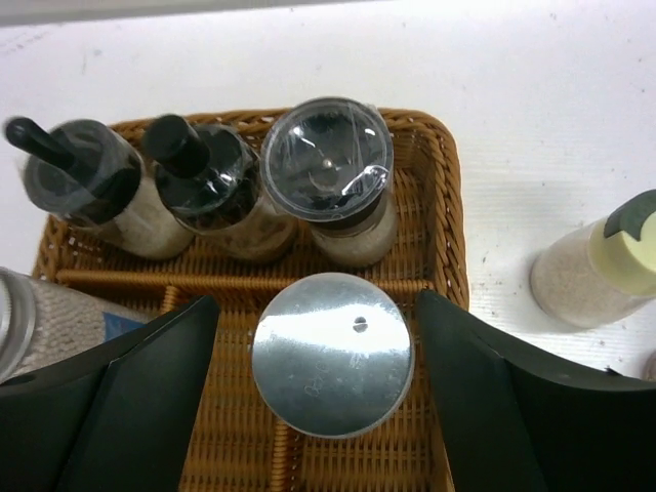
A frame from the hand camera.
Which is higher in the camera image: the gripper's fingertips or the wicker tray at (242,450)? The gripper's fingertips
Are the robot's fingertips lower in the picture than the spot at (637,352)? No
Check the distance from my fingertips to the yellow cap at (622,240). 15.3 cm
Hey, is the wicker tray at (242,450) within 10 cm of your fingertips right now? No
